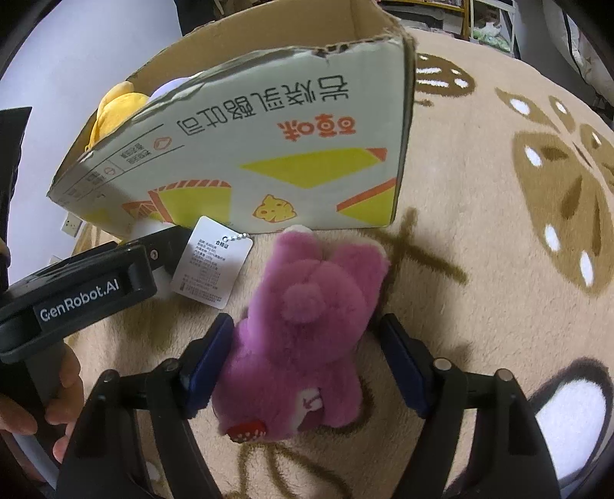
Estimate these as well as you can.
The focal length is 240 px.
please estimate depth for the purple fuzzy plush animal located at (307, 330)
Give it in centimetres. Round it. Approximately 8 centimetres.
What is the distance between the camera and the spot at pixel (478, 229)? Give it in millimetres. Maybe 119 millimetres.
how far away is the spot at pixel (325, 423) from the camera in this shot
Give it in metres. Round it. The camera is 0.09 metres from the spot at pixel (325, 423).
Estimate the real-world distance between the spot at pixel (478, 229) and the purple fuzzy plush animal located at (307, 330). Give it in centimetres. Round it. Roughly 12 centimetres in a straight line.
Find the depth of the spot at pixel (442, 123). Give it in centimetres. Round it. 15 centimetres or so.
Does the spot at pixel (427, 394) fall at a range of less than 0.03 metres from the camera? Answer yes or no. no
